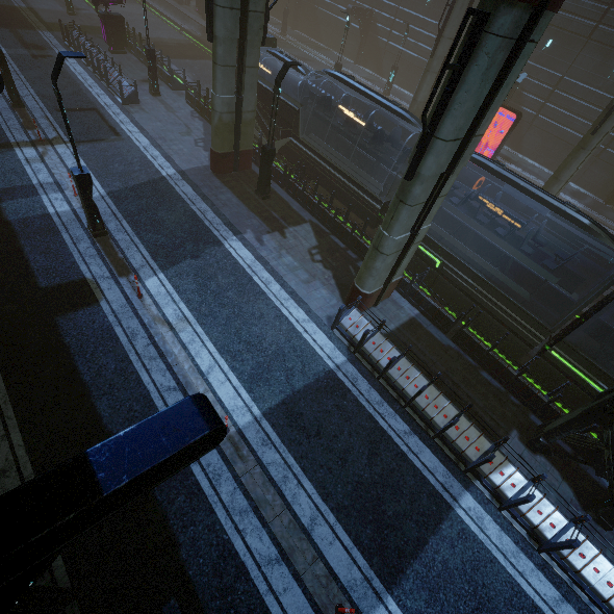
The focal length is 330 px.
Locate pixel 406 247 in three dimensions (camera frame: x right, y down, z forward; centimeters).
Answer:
(331, -197, 1108)

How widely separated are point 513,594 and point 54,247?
17.1m

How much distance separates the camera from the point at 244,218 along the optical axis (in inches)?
607

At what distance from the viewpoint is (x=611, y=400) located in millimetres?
8409

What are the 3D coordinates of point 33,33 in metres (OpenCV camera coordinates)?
(-19.54, -19.53, 24.38)

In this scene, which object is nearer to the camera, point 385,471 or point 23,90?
point 385,471

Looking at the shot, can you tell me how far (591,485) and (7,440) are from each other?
16.2 m

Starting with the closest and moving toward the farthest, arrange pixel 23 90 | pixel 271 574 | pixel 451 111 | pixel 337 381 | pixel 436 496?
pixel 271 574 < pixel 451 111 < pixel 436 496 < pixel 337 381 < pixel 23 90

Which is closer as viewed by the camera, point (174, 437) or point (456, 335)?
point (174, 437)

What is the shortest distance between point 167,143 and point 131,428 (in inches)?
731

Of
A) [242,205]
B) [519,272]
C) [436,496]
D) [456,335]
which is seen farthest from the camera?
[242,205]

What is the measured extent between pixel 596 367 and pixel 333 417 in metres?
8.87

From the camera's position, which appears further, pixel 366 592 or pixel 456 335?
pixel 456 335

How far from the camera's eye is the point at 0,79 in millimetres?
9503

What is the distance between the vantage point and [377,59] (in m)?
38.1

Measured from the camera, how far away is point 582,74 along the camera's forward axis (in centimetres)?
2607

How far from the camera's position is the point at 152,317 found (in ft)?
35.4

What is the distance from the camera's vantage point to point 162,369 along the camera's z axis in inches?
384

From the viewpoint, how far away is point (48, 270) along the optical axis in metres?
11.2

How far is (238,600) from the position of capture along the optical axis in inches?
266

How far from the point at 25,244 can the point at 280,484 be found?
11809mm

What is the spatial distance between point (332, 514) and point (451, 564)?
3113mm

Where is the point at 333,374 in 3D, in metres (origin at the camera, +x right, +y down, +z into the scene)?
(0.88, 2.21, 10.88)
